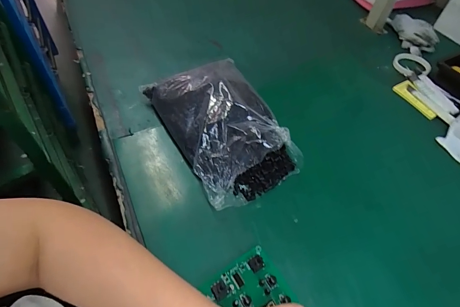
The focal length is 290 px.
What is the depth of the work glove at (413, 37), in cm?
83.9
